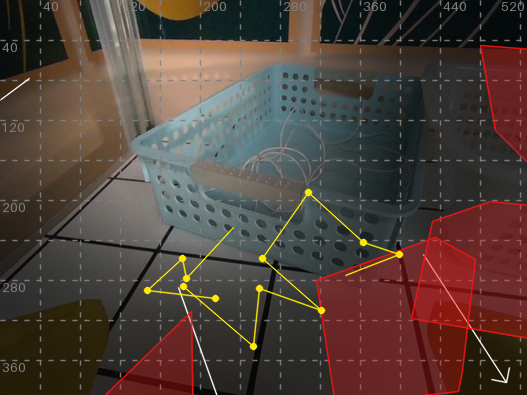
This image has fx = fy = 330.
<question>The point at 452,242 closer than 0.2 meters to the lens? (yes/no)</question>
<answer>no</answer>
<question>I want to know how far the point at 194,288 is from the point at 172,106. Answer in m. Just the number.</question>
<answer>0.367</answer>
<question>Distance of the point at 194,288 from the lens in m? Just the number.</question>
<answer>0.240</answer>
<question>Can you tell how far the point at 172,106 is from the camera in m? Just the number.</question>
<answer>0.522</answer>
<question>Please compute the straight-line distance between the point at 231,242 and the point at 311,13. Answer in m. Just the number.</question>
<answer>0.323</answer>
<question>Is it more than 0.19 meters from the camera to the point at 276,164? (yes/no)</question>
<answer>yes</answer>
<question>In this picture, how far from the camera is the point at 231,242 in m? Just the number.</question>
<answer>0.269</answer>
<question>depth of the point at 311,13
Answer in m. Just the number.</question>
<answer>0.415</answer>
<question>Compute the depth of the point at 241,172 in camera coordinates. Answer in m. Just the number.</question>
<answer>0.213</answer>
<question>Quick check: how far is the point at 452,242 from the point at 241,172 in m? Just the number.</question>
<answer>0.177</answer>
